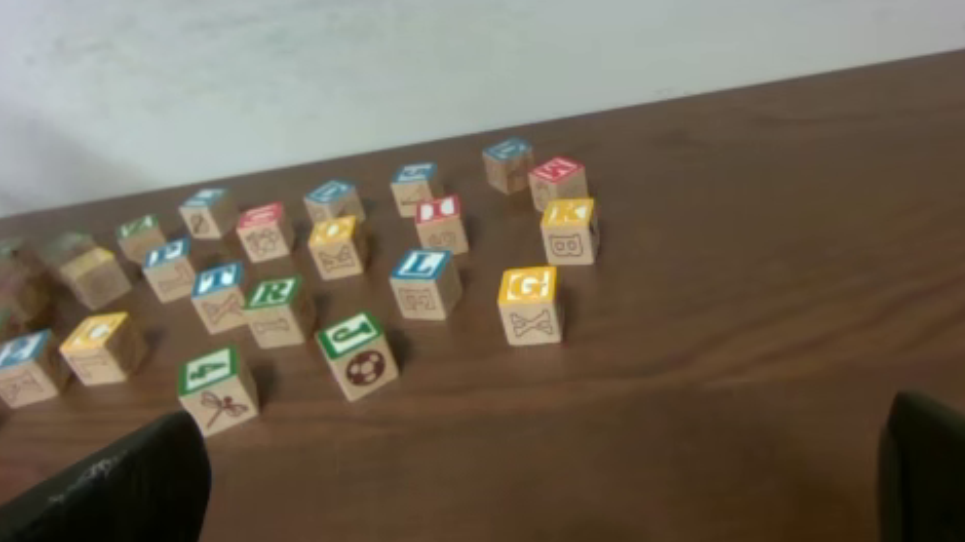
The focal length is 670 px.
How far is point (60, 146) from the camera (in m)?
0.629
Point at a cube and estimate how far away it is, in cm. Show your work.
Position in the image: (360, 358)
Edges: (343, 322), (376, 389)
Span in pixels = √((376 - 343)² + (389 - 322)²) = 75 px
Actual span ≈ 3.9 cm
Distance = focal length × actual span / span in pixels = 670 × 3.9 / 75 = 34.8 cm
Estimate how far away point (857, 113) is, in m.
0.512
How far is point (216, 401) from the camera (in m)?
0.341
